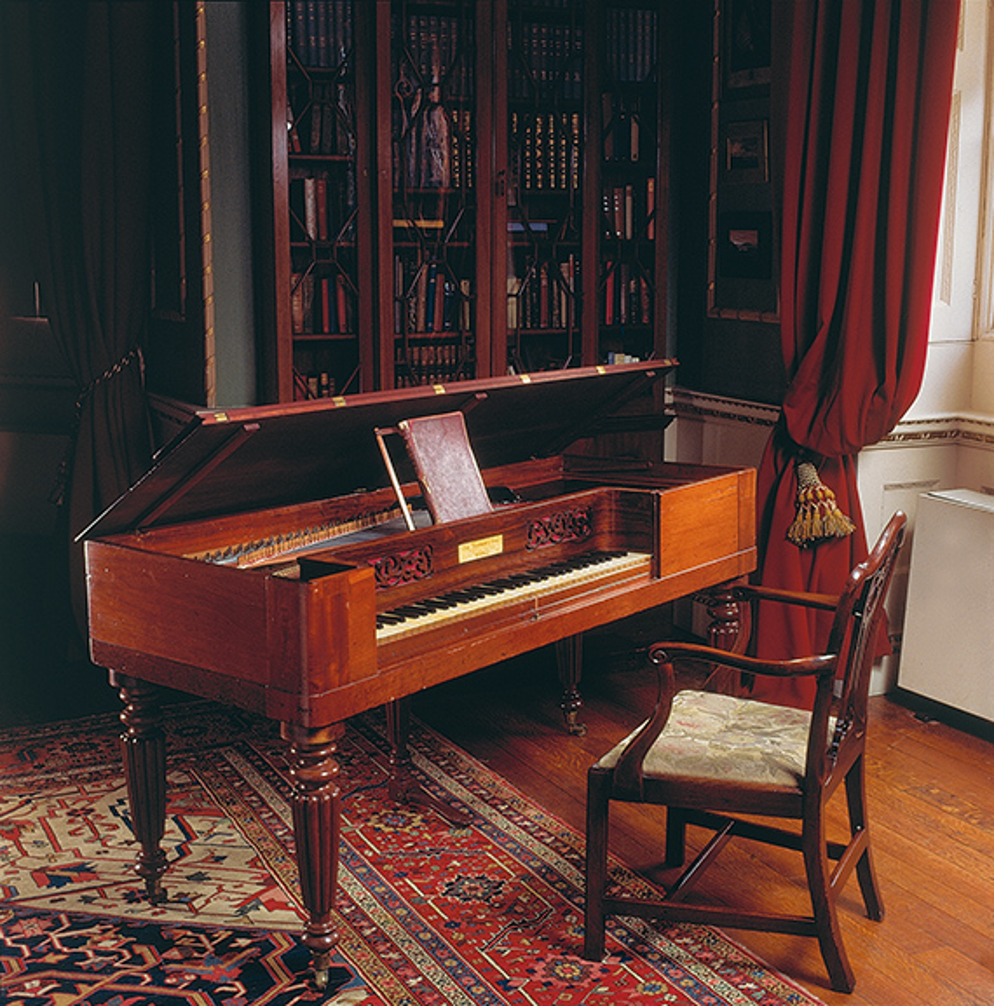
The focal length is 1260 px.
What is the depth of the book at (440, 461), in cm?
305.5
